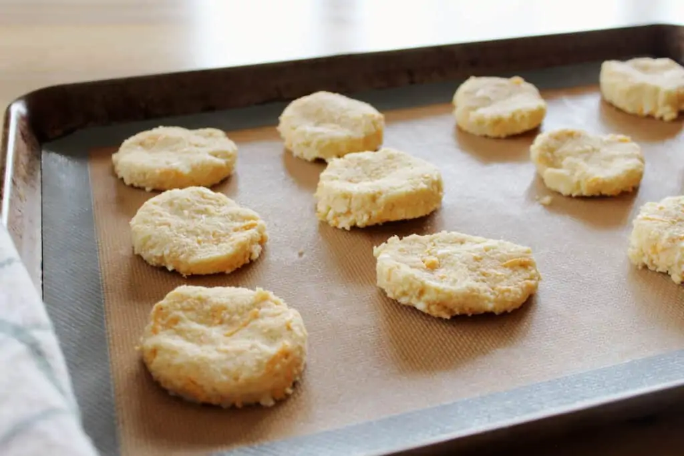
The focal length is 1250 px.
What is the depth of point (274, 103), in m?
0.70
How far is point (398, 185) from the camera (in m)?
0.58
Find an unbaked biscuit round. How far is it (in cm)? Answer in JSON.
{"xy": [224, 345], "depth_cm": 48.1}
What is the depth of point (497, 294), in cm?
51.8
